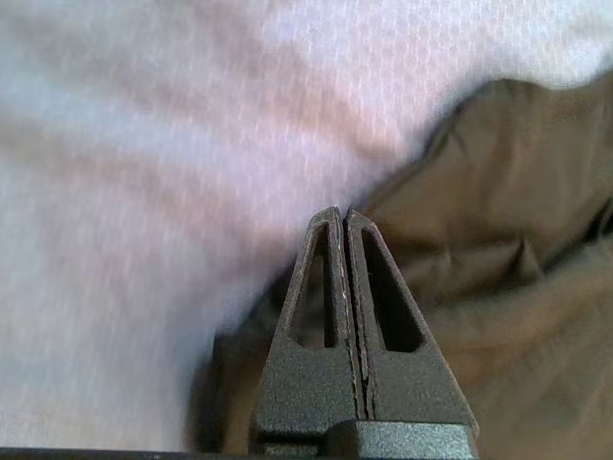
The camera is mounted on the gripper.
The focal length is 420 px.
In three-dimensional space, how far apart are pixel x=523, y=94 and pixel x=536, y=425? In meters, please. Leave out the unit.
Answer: 0.180
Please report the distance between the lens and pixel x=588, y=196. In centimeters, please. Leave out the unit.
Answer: 23.8
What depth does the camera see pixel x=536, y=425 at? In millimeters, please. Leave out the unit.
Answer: 229
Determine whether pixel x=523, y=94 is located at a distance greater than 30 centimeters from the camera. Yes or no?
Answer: no
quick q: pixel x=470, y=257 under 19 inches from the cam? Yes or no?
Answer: yes
